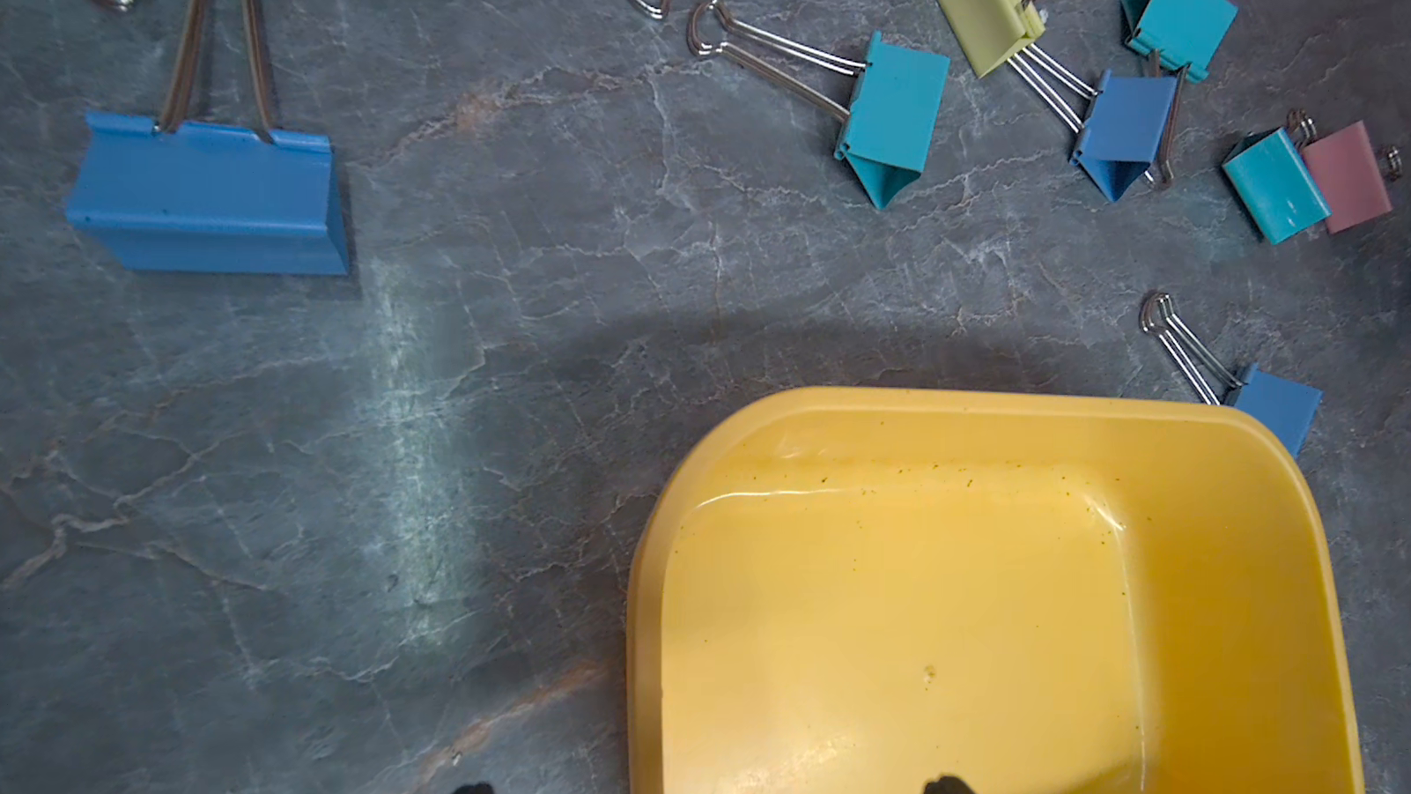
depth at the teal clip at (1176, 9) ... 29 centimeters
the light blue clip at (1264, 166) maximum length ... 5 centimeters
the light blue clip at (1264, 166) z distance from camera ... 30 centimeters
